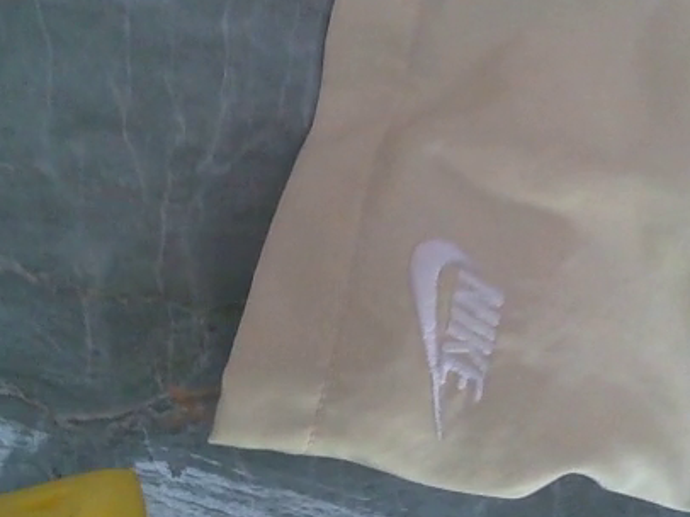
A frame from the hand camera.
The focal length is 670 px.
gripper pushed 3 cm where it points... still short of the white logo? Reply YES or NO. YES.
